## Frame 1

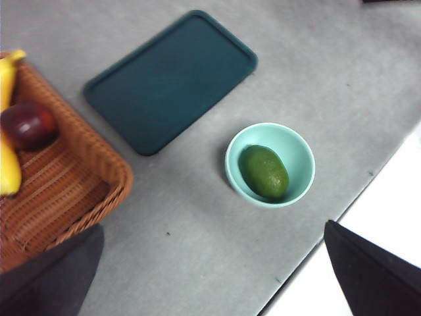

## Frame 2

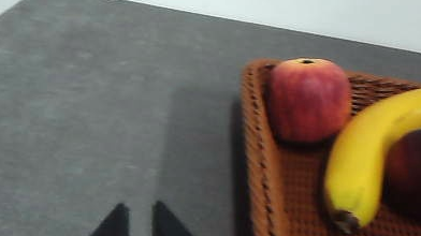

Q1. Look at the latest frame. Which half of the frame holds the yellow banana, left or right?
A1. right

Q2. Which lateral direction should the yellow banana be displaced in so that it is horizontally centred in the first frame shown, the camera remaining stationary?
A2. right

